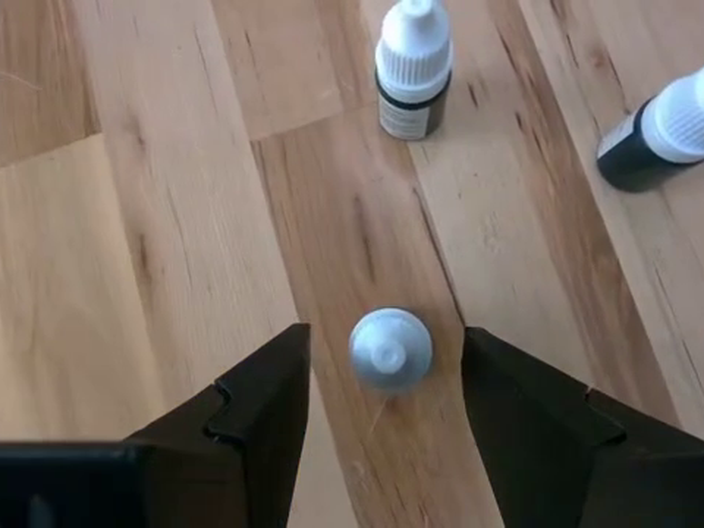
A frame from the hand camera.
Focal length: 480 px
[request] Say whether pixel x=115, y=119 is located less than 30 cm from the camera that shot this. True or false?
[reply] true
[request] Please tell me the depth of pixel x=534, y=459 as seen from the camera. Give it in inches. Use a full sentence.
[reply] The camera sees pixel x=534, y=459 at a depth of 2.8 in.
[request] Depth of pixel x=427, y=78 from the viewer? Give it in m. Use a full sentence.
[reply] From the lens, pixel x=427, y=78 is about 0.104 m away.
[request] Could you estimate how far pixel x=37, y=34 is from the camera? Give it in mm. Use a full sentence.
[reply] Along the camera's viewing axis, pixel x=37, y=34 is 154 mm out.
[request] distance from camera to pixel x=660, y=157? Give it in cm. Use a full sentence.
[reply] The camera sees pixel x=660, y=157 at a depth of 10.6 cm.
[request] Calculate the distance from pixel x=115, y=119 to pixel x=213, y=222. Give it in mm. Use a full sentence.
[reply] The straight-line distance between pixel x=115, y=119 and pixel x=213, y=222 is 47 mm.
